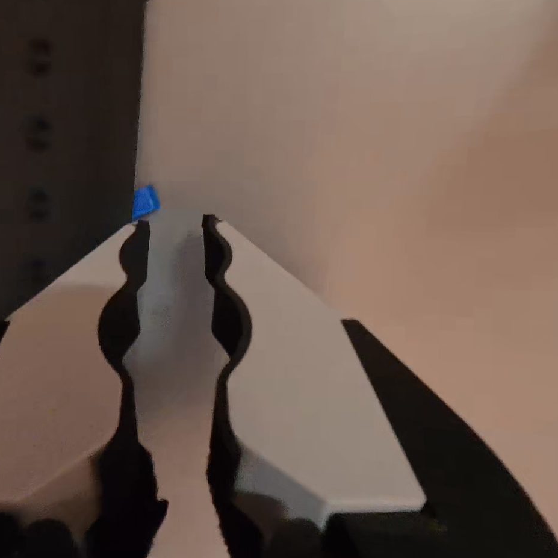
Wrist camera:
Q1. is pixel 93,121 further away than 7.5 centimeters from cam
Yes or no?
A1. yes

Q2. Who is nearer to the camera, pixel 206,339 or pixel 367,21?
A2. pixel 367,21

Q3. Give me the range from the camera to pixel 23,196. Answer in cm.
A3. 13.8 centimeters

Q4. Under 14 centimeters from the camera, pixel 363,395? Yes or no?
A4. yes

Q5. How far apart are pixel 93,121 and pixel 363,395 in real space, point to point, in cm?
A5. 10.9 centimeters

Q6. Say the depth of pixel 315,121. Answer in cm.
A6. 16.3 centimeters

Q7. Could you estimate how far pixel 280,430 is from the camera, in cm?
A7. 7.5 centimeters

